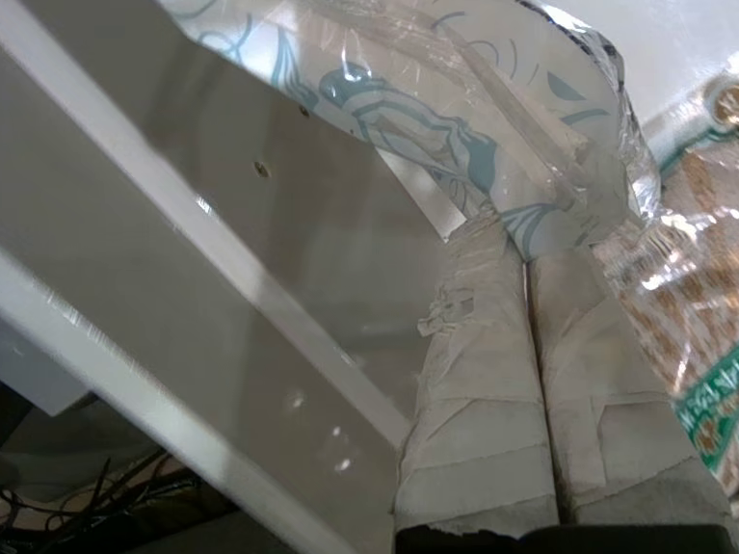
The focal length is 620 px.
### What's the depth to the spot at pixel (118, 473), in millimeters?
~1187mm.

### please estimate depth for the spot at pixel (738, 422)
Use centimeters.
~37.4cm.

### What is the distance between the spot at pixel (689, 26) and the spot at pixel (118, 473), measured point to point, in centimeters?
~117.6cm.

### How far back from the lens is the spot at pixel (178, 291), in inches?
~8.8in.

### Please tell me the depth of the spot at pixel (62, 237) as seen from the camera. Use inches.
~7.7in.

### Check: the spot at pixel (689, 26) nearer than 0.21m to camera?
No.

